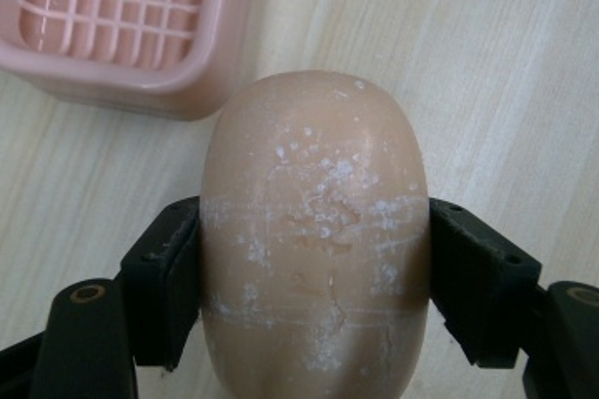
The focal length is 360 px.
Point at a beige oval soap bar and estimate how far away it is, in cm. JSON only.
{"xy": [315, 201], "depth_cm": 7.4}
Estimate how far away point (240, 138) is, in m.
0.079
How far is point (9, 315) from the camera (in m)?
0.147
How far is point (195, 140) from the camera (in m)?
0.146
